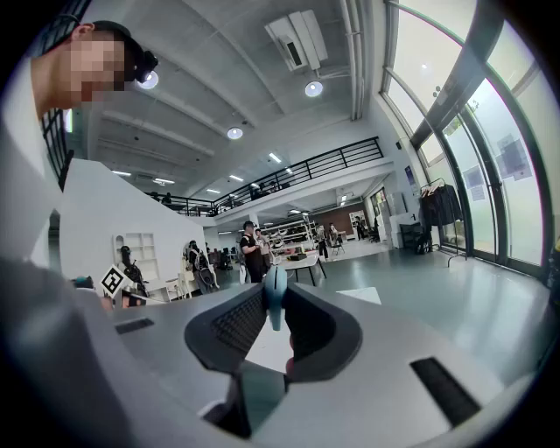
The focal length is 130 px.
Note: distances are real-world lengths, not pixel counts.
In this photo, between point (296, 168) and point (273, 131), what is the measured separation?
2.02m

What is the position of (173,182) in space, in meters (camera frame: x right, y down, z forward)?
(-6.538, -2.425, 6.793)

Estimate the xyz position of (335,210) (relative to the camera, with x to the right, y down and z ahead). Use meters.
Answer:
(3.036, -0.584, 6.737)

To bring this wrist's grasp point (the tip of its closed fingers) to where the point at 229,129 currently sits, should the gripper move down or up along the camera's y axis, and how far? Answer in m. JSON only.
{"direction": "up", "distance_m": 3.142}

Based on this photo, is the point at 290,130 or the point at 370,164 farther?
the point at 290,130

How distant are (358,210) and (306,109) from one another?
524.3 centimetres

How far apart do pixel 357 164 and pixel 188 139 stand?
692.3 cm

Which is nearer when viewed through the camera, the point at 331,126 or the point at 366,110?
the point at 366,110

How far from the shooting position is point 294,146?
500.7 centimetres

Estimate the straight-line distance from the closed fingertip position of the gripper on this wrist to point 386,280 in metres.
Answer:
3.01

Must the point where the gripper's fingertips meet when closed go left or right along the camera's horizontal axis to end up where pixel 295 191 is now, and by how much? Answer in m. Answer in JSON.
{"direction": "right", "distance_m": 0.595}

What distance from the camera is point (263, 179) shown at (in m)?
5.48

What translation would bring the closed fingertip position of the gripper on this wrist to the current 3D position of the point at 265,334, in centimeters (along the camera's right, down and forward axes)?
(-6.6, 57.7, 49.4)

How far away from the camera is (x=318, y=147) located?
4.53m

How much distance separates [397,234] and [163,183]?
11.42 m

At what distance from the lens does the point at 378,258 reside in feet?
10.77

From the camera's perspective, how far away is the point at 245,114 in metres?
4.26

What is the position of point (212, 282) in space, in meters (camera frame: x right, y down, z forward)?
(-1.856, 1.699, 3.275)

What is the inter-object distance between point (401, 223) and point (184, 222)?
657.8cm

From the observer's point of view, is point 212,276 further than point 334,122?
No

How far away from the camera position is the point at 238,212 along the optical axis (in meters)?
5.78

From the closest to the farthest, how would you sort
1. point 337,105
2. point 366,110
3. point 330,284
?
point 330,284 < point 366,110 < point 337,105

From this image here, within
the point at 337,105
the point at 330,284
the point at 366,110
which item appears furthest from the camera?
the point at 337,105

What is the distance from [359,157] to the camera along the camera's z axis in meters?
3.88

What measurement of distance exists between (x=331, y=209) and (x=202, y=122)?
714.1cm

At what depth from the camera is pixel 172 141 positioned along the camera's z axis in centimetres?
430.1

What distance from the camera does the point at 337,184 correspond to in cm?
403.7
